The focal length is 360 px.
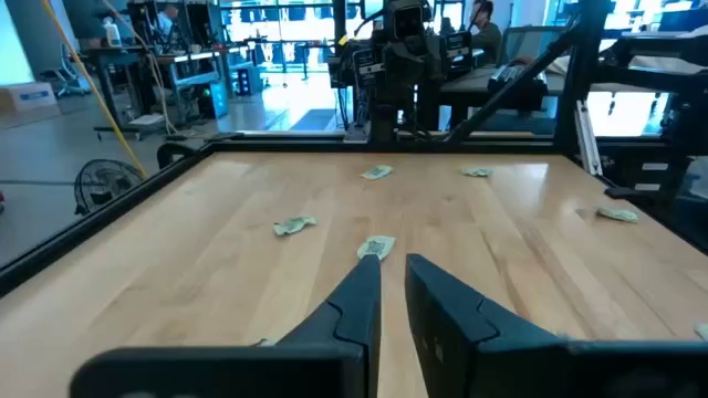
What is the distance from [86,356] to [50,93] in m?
6.41

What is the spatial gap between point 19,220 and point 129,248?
2579mm

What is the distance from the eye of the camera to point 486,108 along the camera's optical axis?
0.70 meters

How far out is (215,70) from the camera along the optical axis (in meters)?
4.30

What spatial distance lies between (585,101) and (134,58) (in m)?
4.42

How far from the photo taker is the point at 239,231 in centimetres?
45.2

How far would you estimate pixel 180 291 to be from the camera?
347 millimetres

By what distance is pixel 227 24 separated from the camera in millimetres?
4272

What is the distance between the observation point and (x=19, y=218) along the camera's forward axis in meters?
2.25

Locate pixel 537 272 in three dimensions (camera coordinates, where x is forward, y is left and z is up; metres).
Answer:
(0.363, -0.184, -0.071)

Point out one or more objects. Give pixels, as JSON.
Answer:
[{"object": "sachet", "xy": [376, 249]}]

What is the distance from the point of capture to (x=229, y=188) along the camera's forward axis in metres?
0.58

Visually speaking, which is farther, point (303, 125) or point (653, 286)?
point (303, 125)

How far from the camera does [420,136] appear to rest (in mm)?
756

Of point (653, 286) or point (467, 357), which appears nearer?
point (467, 357)

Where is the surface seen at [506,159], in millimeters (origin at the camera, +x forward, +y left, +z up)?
(681, -285, 83)

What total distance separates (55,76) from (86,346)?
648.1cm

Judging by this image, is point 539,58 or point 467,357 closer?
point 467,357
